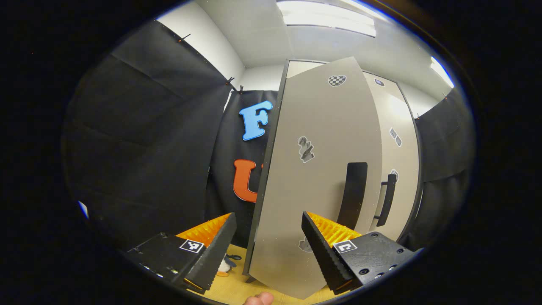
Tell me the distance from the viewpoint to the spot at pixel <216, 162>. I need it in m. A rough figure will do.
0.84 metres.
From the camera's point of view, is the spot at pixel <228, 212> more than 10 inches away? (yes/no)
Yes.
